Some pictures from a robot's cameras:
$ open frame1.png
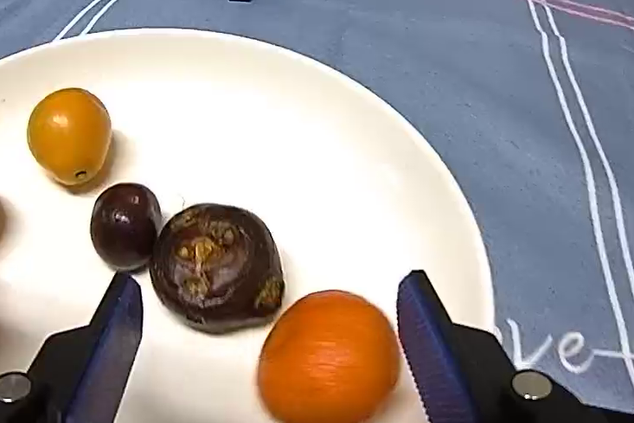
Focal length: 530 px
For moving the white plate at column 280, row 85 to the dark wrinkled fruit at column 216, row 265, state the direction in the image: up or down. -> down
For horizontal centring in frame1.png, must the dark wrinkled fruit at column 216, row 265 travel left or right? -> right
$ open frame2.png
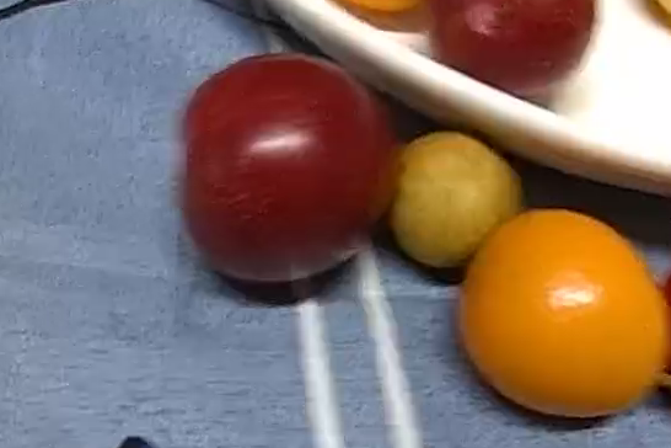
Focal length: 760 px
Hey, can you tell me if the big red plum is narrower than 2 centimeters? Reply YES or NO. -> NO.
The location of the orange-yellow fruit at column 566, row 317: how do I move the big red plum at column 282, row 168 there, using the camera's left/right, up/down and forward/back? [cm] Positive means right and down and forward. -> [+4.6, +2.4, +0.0]
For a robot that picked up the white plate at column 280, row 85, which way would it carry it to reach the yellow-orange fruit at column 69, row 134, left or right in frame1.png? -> left
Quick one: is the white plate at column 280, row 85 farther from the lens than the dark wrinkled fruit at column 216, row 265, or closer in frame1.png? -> farther
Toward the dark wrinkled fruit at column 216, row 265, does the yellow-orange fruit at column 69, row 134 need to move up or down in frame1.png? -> down
